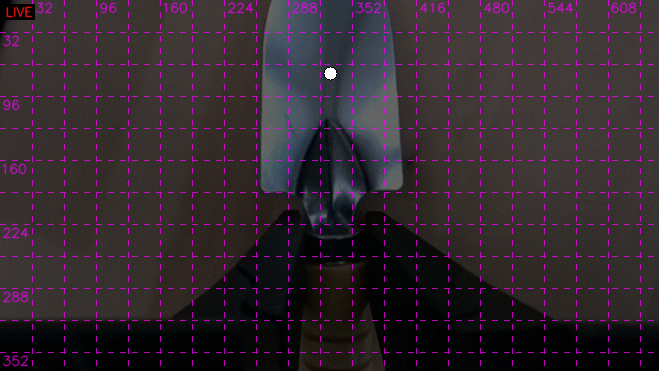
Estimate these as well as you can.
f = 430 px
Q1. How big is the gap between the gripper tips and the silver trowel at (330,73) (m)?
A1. 0.040

